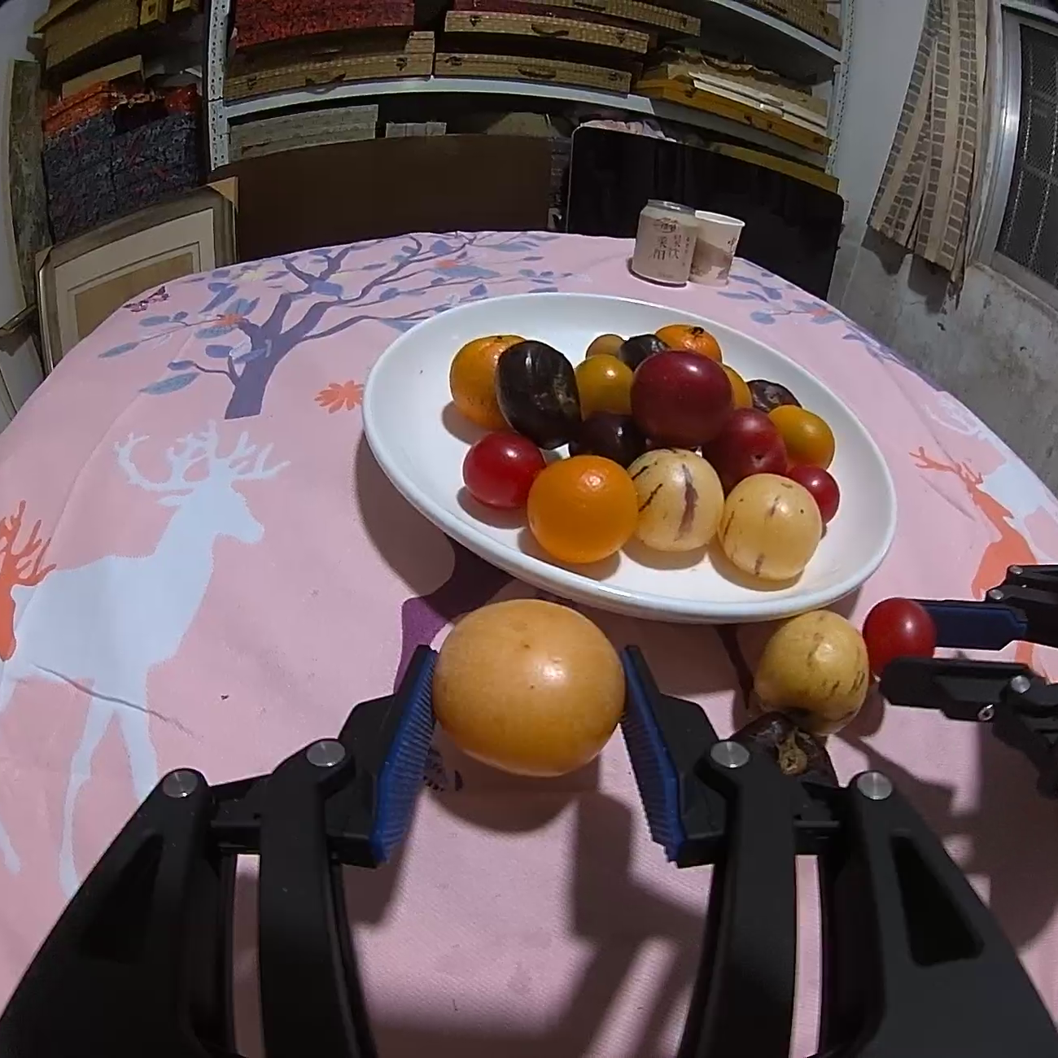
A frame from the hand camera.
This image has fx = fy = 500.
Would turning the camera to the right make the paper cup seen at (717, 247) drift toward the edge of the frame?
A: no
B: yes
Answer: A
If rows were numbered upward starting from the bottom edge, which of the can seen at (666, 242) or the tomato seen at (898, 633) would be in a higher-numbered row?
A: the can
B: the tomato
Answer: A
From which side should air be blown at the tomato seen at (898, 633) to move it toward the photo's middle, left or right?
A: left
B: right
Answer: B
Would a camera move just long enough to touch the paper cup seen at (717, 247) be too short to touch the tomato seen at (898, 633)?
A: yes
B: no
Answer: B
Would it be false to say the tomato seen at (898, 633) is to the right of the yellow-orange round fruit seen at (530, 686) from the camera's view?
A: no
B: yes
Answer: A
